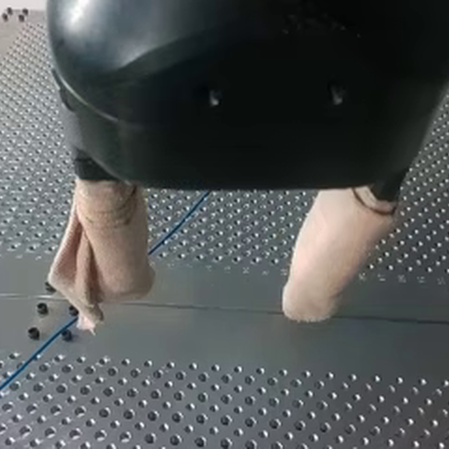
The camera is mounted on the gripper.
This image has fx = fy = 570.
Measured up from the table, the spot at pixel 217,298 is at 0.0 centimetres.
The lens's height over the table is 42.0 centimetres.
